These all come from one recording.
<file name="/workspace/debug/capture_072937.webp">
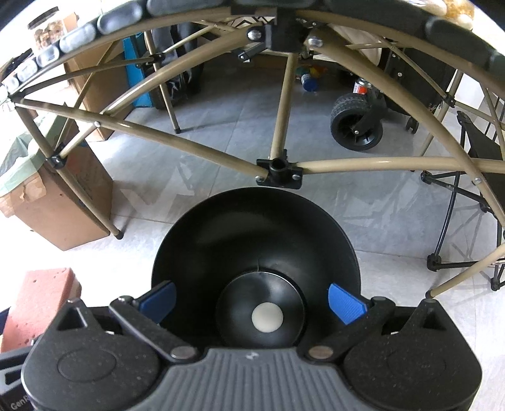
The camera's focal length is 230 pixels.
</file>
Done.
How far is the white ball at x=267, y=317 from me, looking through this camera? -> approx. 44.6 cm
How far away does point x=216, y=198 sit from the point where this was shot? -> approx. 27.1 cm
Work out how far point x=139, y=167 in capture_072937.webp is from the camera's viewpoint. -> approx. 69.0 cm
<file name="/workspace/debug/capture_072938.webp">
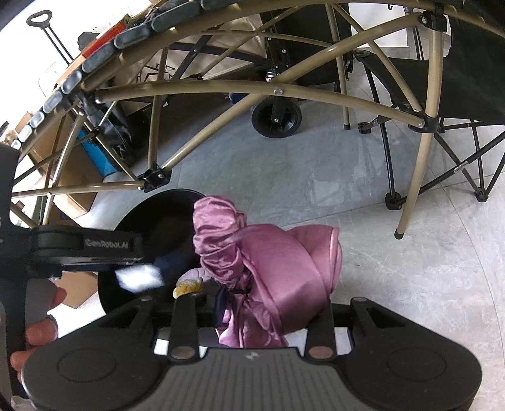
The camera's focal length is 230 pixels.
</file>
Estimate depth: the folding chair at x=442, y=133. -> approx. 58.3 cm
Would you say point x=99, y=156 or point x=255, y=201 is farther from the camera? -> point x=99, y=156
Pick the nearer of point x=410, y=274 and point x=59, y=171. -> point x=59, y=171
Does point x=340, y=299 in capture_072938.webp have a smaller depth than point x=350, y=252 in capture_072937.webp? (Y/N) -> N
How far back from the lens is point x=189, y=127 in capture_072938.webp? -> approx. 101.0 cm
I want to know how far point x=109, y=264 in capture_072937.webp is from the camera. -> approx. 53.2 cm
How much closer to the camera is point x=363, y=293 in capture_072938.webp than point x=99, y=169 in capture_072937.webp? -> 14.7 cm
